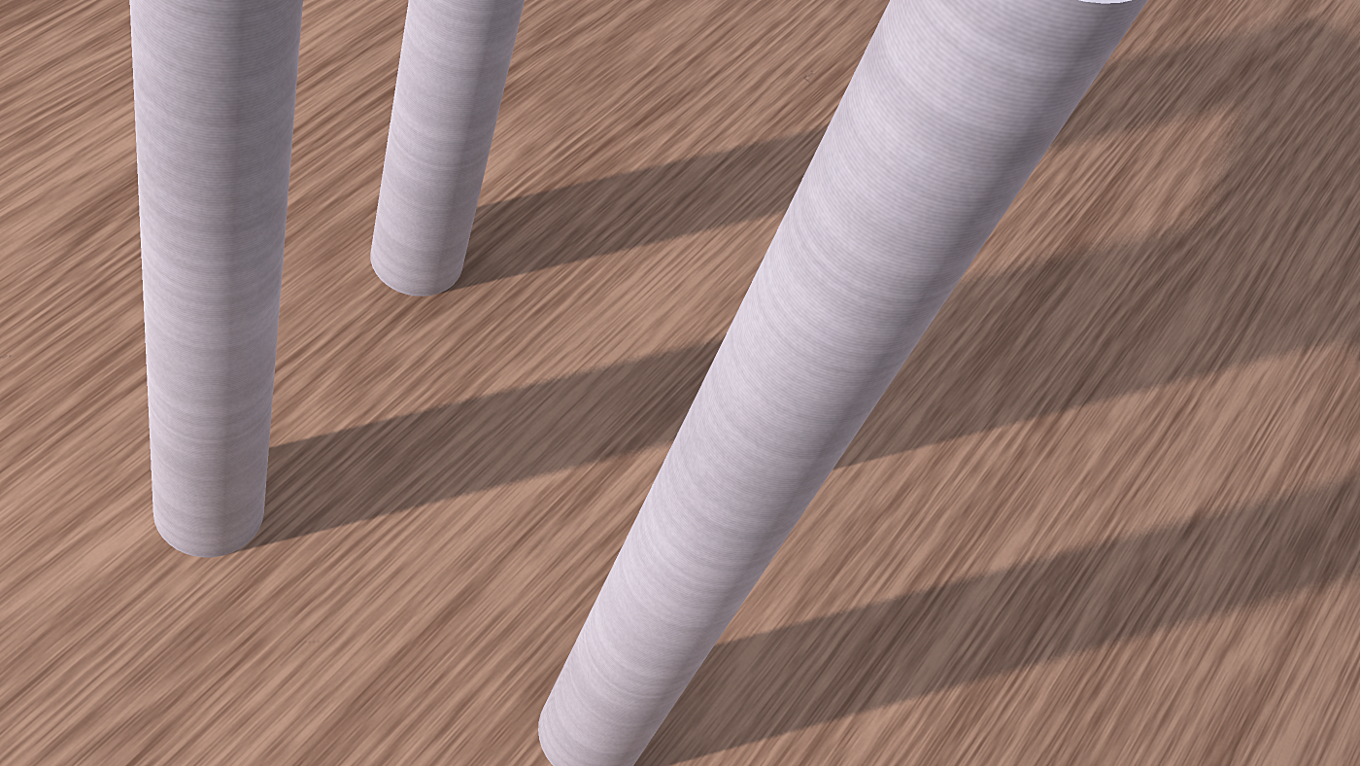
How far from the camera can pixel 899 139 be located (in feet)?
0.599

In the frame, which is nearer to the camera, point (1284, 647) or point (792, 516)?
point (792, 516)

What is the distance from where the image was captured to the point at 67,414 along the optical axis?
375 millimetres

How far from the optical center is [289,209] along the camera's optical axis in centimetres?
42.7

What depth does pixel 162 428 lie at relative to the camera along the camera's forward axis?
0.322 metres

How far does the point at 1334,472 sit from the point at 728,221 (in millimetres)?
205

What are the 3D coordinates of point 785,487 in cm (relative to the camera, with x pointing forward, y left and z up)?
(24.4, -1.7, -1.7)

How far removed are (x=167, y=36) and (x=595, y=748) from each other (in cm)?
18.4

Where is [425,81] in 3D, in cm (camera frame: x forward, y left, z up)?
(35.6, 6.0, 7.1)

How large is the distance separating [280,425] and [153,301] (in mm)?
105

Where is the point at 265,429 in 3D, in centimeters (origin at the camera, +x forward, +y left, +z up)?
(33.4, 9.1, -1.0)

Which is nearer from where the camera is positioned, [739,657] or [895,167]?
[895,167]

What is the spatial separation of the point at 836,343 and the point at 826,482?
21.4 cm

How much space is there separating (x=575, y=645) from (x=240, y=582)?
0.089 meters

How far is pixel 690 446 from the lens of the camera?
0.824ft

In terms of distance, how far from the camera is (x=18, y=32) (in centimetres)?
43.7

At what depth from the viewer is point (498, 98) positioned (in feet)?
1.211

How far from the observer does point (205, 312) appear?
284mm

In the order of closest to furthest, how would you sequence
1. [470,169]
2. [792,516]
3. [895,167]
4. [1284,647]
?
[895,167] → [792,516] → [470,169] → [1284,647]

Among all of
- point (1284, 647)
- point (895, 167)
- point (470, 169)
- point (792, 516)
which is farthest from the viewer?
point (1284, 647)

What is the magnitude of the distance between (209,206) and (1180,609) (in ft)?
0.969

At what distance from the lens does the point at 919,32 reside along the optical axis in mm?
173
